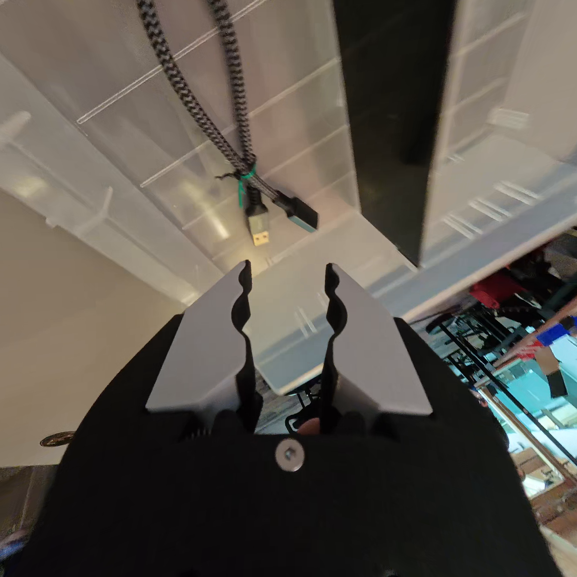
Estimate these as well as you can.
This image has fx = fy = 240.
**Which object lies further away from the lens, pixel [429, 251] or pixel [571, 425]?**
Pixel [571, 425]

**Does pixel [383, 235] sit beyond the 4 inches mark from the camera?**
Yes

**Along the viewing direction, how far away is pixel [388, 347], in inches?**
3.1 inches

**Give me the range from the camera to pixel [279, 165]. Use inches.**
6.3 inches

**what depth is pixel [43, 233] at
Use inches.**
5.4 inches

**So how far away from us is pixel [164, 95] in this picture, in inches?**
4.6 inches

**What distance separates pixel [383, 235] from pixel [164, 95], in inches?**
6.6 inches

